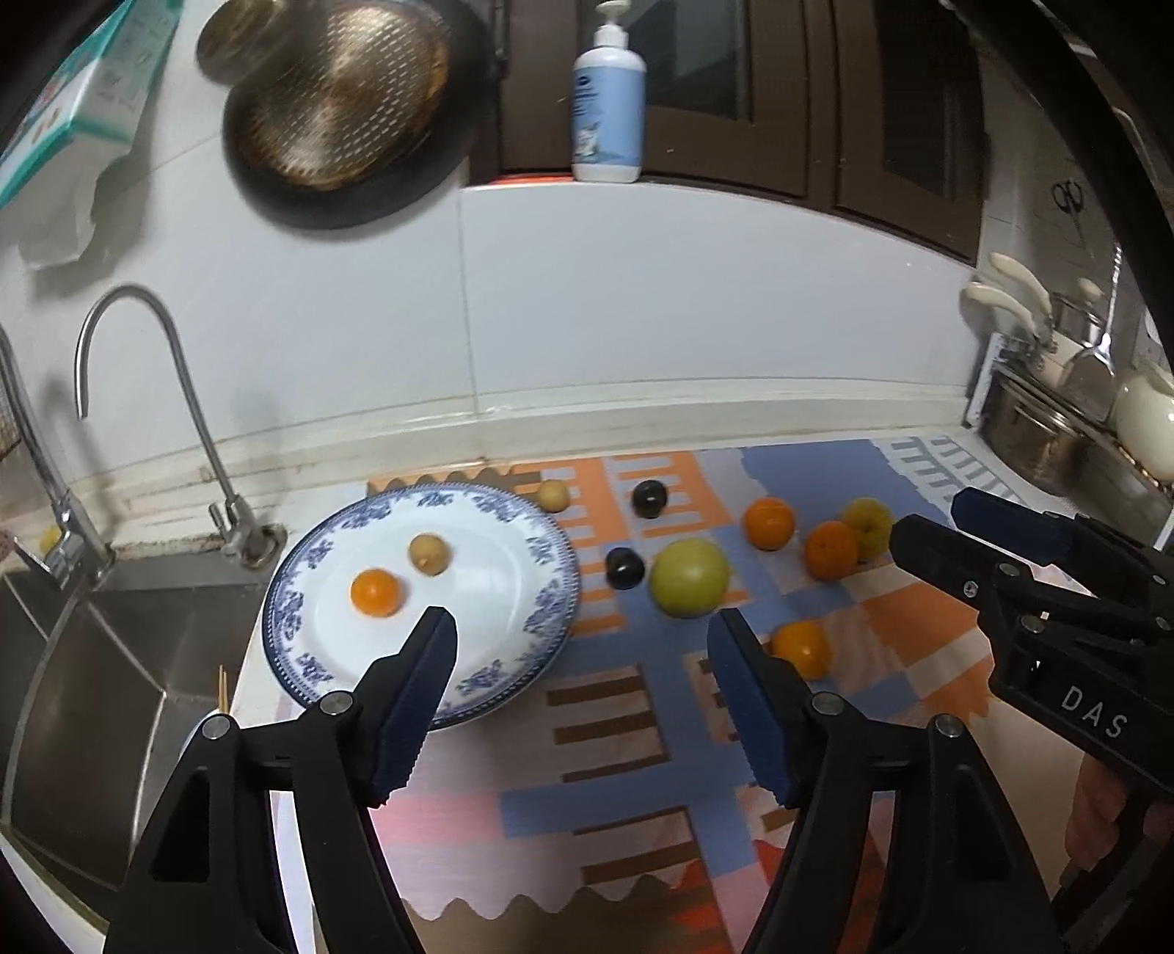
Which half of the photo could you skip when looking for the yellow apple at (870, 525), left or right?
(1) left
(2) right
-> 1
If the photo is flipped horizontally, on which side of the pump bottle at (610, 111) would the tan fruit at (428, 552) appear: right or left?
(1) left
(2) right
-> 2
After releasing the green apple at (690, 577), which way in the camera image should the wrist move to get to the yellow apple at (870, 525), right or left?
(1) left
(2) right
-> 2
